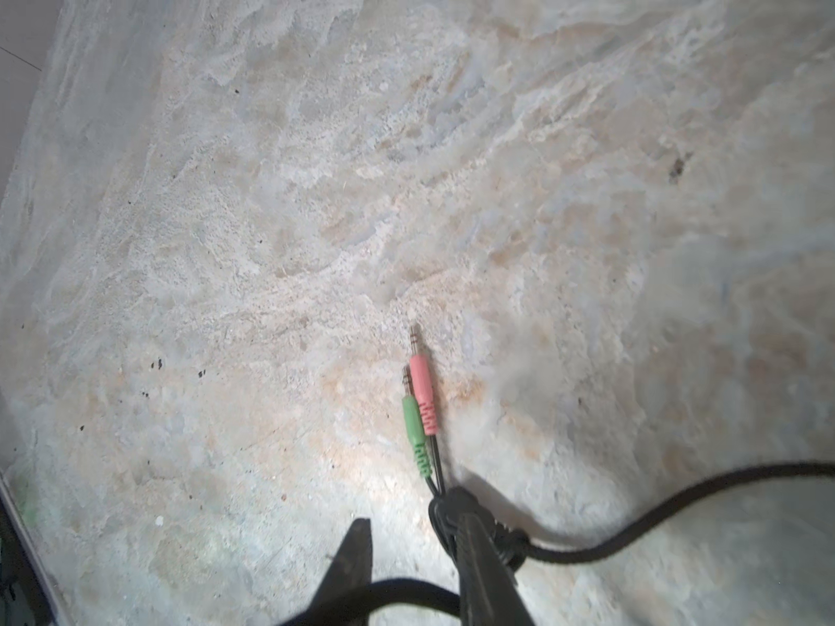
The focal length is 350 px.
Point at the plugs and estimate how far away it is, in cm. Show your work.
Position in the image: (421, 400)
Endpoints: (411, 326), (431, 435)
Apparent span = sqrt((431 - 411)**2 + (435 - 326)**2) = 111 px
Physical span ~ 5.0 cm
Depth = focal length * physical span / apparent span = 350 * 5.0 / 111 = 15.8 cm
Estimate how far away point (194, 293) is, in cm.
24.8
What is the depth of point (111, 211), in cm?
30.1
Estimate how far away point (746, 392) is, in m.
0.12
